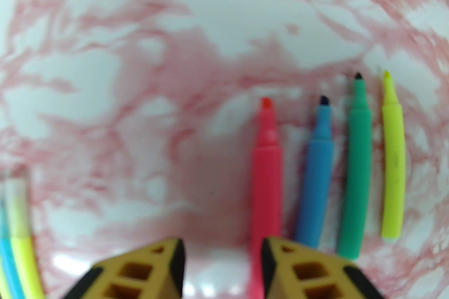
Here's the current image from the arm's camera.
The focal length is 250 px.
- Moving sideways at a steady speed, the yellow pen located at (393, 122) would exit the picture slowest by heading which way, left or right?
- left
- For someone standing across from the camera and looking straight back at it, is the blue pen located at (319, 166) to the left or right of the yellow pen located at (393, 122)?
- right
